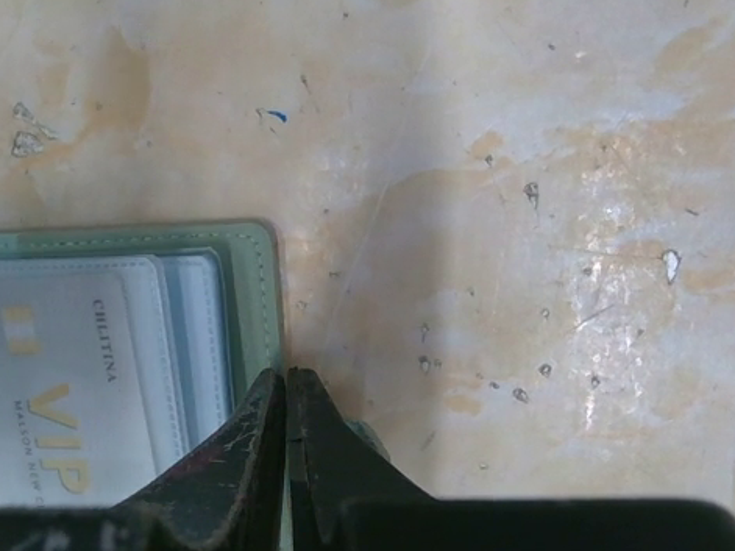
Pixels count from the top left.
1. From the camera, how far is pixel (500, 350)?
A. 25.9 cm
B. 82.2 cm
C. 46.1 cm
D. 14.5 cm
D.
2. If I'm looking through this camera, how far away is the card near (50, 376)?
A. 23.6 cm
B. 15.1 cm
B.
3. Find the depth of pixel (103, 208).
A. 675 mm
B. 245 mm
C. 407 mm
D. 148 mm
D.
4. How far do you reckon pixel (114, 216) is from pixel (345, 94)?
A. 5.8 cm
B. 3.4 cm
A.
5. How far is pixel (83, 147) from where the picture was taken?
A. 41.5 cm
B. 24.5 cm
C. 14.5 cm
C.
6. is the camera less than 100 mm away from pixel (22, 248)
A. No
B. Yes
A.
